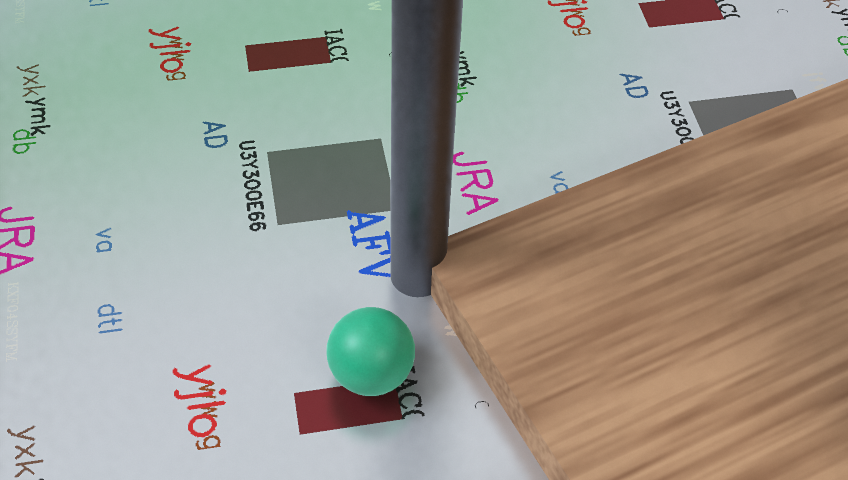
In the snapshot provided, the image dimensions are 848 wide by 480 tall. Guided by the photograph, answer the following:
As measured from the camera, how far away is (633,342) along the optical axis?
0.41 m

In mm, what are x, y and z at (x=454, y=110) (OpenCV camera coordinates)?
(9, -40, 377)

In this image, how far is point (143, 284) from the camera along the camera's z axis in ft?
1.46

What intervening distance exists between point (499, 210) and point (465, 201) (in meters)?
0.01

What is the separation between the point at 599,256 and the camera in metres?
0.44

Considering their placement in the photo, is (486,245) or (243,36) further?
(243,36)

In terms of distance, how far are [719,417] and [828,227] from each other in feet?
0.31

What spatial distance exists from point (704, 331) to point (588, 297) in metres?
0.04

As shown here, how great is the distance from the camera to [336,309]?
439 mm

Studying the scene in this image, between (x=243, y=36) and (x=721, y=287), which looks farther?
(x=243, y=36)

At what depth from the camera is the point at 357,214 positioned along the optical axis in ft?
1.53

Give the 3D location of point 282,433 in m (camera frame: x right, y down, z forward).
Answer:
(-0.047, 0.064, 0.407)

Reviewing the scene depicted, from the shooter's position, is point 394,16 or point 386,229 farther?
point 386,229

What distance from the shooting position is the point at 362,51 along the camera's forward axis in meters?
0.52

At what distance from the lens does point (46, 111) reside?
0.50 meters

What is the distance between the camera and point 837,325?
420 millimetres

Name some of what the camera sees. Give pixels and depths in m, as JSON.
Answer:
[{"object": "ball", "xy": [370, 351], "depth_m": 0.396}]

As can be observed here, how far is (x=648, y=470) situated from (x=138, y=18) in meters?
0.30
